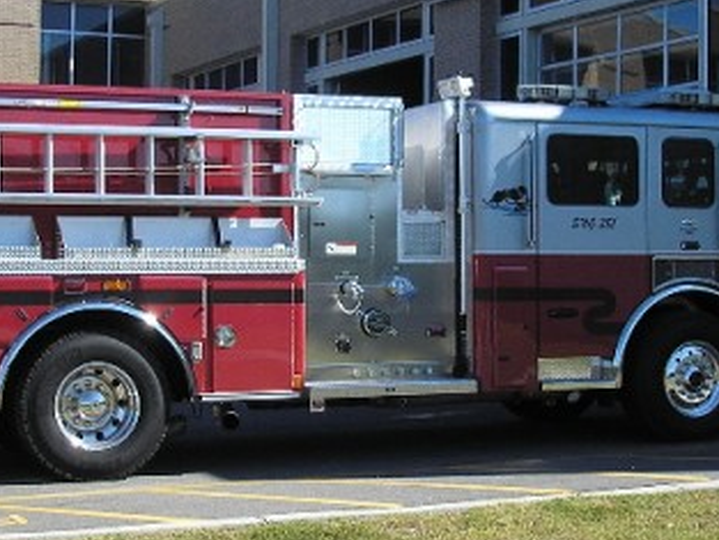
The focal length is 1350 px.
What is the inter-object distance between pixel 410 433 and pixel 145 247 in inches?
150

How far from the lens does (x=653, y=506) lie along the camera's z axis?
7800mm

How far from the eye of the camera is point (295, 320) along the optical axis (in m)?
9.54

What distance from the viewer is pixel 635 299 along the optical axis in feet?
35.3

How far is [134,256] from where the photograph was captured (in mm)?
9171

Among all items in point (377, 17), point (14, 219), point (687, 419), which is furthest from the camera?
point (377, 17)

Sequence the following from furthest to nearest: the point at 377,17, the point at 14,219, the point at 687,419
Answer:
the point at 377,17, the point at 687,419, the point at 14,219

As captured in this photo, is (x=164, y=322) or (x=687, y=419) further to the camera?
(x=687, y=419)

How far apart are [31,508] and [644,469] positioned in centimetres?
423

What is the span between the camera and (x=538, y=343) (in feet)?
34.1

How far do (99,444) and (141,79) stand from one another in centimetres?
2776

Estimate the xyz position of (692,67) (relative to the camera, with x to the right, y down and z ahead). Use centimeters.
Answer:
(435, -264, 1771)

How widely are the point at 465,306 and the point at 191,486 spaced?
2533mm

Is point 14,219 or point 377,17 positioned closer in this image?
point 14,219

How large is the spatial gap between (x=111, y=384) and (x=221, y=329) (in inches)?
33.2

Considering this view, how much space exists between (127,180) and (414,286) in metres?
2.28

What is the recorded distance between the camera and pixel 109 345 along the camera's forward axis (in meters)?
9.00

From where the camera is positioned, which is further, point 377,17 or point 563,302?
point 377,17

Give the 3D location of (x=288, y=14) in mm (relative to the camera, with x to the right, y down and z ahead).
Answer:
(-1452, -5194, 27358)

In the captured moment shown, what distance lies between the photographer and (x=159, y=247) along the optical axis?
9.28 meters

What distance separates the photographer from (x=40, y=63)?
115 feet

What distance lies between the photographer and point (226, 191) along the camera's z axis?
951 centimetres

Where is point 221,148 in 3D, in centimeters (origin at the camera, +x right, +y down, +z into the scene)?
(-98, -86, 950)
